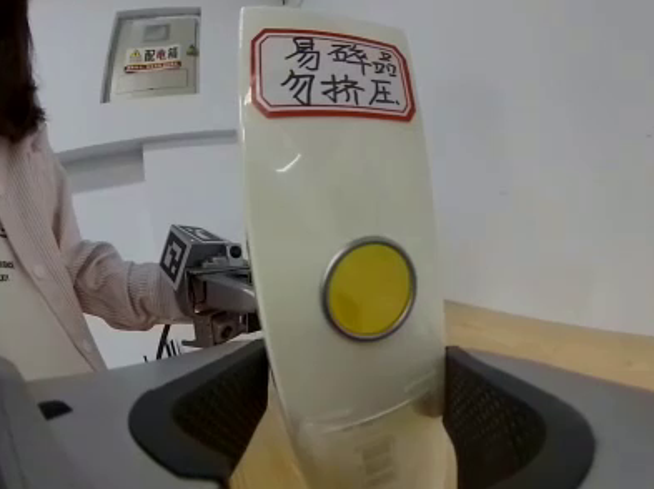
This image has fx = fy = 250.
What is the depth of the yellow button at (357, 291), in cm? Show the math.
Real size: about 3.4 cm
Edges: (323, 291), (415, 291)
Size in the image = 415 - 323 = 92 px
Depth = focal length * real size / size in the image = 250 * 3.4 / 92 = 9.2 cm
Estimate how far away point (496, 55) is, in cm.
40.2
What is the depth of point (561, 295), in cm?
36.9
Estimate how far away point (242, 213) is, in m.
1.136
